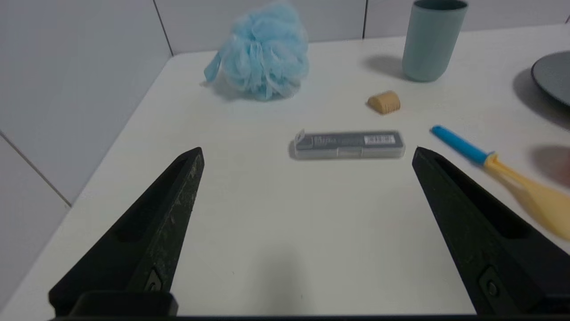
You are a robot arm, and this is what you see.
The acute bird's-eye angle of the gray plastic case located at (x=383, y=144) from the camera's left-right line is 3°.
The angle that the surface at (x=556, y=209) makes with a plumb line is 81°.
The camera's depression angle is 44°.
